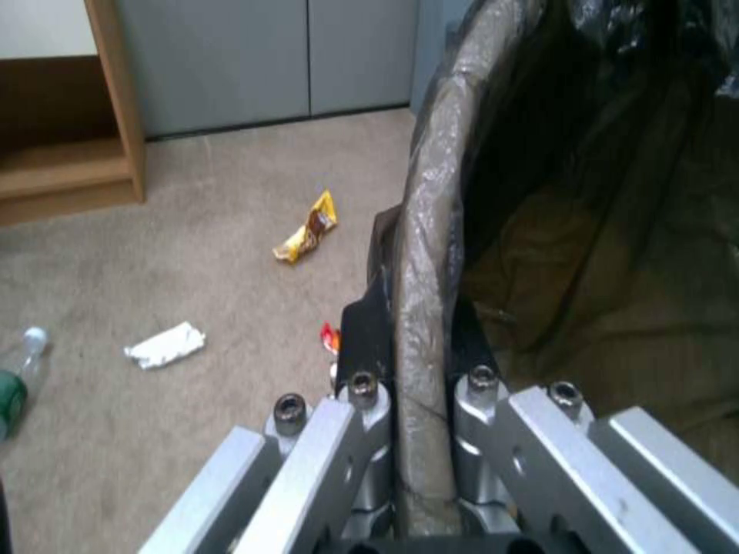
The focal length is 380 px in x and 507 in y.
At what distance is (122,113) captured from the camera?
0.793m

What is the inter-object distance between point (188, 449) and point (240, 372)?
111mm

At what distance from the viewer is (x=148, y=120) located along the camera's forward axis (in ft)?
3.439

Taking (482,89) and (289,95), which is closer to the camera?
(482,89)

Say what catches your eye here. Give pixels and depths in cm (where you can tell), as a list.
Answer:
- clear bottle (15, 373)
- yellow wrapper (309, 229): 80.3 cm

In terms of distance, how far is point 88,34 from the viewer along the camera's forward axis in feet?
2.296

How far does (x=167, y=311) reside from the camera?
65.2 centimetres

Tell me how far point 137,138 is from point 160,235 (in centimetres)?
25.9

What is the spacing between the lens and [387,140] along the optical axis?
1.160 metres

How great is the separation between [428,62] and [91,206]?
39.28 inches

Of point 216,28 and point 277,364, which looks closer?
point 277,364

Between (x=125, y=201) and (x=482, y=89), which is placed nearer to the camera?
(x=482, y=89)

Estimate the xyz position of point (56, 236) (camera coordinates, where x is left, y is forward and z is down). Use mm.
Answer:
(657, 769, -70)

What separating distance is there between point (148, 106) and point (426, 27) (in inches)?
33.59

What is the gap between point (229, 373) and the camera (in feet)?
1.884

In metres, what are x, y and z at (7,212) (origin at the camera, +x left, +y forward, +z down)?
(0.772, 0.782, -0.109)

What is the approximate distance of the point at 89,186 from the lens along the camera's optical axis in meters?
0.832

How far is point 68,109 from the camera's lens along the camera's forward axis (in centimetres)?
91.7
